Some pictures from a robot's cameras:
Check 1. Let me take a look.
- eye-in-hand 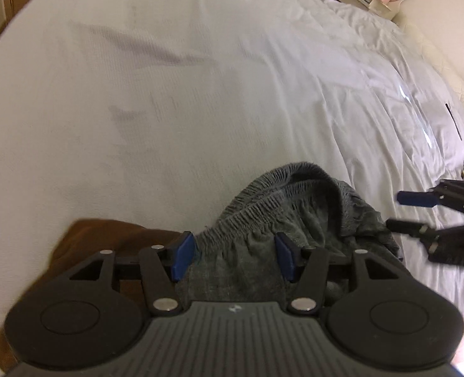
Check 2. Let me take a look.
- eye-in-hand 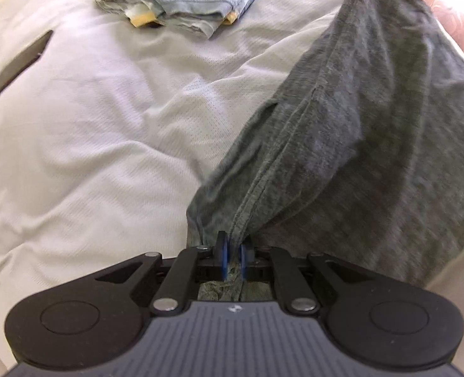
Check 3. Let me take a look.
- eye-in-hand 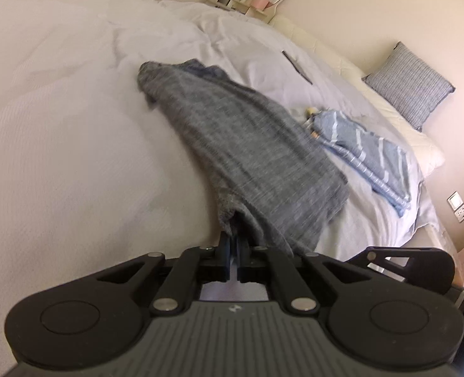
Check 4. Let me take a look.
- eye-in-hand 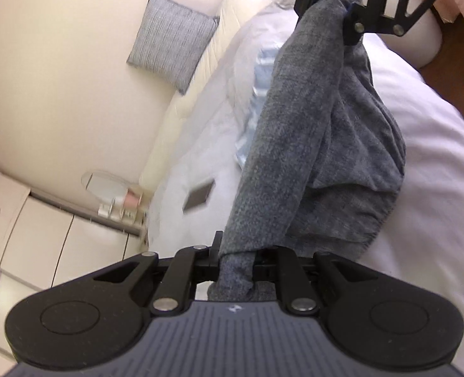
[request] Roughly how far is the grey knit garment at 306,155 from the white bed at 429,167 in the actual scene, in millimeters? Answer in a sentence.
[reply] It comes to 172 mm.
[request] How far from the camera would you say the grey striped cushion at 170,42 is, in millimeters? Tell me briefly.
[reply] 915 mm.
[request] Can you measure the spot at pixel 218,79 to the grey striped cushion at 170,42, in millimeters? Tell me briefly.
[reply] Just about 331 mm.
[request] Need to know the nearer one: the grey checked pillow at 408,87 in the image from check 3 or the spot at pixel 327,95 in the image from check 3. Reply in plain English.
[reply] Closer: the spot at pixel 327,95 in the image from check 3
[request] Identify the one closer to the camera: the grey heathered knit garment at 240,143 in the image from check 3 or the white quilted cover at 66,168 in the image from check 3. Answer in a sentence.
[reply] It's the white quilted cover.
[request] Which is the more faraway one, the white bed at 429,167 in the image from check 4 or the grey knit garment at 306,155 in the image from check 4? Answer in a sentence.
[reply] The white bed is farther.
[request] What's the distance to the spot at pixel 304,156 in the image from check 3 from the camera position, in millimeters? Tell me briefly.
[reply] 292 mm from the camera.
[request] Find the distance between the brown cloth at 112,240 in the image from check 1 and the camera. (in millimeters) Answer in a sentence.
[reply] The camera is 152 mm from the brown cloth at 112,240 in the image from check 1.
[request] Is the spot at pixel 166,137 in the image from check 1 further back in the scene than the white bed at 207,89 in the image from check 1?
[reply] No.
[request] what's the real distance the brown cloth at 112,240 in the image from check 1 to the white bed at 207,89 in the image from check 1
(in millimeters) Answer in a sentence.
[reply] It comes to 204 mm.
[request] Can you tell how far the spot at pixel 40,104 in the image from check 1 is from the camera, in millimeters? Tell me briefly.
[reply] 189 mm or so.
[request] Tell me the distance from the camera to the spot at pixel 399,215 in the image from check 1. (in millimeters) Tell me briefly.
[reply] Close to 326 mm.
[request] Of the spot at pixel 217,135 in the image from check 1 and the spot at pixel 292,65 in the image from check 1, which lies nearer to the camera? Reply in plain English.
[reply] Should be the spot at pixel 217,135 in the image from check 1.
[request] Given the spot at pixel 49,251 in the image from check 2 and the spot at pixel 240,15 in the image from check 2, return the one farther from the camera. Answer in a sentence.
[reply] The spot at pixel 49,251 in the image from check 2 is the more distant one.
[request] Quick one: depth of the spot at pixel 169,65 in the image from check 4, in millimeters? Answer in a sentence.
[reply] It's roughly 999 mm from the lens.
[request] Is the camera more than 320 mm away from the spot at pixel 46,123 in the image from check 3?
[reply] No.
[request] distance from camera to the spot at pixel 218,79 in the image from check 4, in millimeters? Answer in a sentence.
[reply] I'd say 895 mm.
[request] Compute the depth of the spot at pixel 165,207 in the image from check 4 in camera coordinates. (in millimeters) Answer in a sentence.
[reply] That's 920 mm.
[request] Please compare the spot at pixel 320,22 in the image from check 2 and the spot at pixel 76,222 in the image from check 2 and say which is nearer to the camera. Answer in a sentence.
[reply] It's the spot at pixel 320,22 in the image from check 2.
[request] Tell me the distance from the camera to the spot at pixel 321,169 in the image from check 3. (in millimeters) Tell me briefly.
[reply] Around 289 mm.
